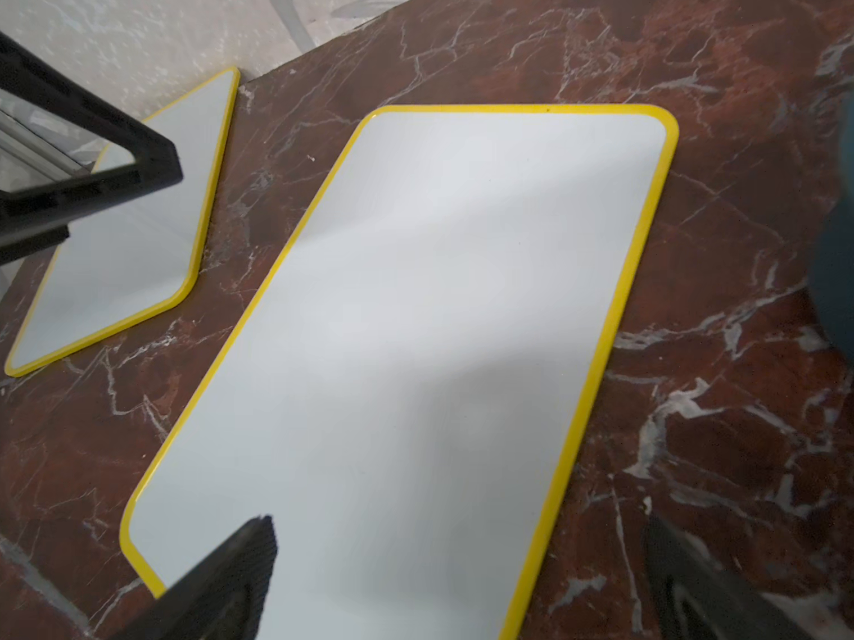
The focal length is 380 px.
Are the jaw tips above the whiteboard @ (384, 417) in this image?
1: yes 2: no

2

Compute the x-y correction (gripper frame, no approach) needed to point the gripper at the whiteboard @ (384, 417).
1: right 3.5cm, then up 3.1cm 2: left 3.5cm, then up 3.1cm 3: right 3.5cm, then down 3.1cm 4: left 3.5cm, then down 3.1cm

4

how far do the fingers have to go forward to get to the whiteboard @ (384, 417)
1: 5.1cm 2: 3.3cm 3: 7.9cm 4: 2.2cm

3

